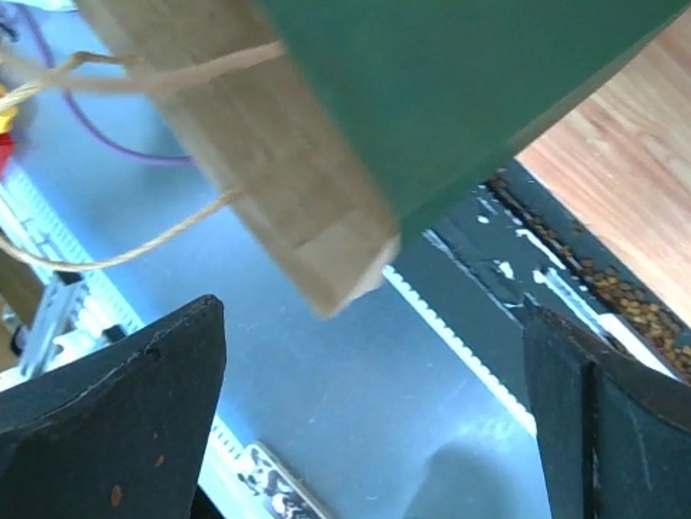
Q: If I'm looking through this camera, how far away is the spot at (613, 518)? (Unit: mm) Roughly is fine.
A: 83
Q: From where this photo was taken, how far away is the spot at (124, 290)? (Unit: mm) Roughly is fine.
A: 810
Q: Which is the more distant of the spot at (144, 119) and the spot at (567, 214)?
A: spot at (144, 119)
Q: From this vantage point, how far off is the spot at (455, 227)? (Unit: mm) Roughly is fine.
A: 498
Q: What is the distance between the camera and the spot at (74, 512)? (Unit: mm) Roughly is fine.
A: 85
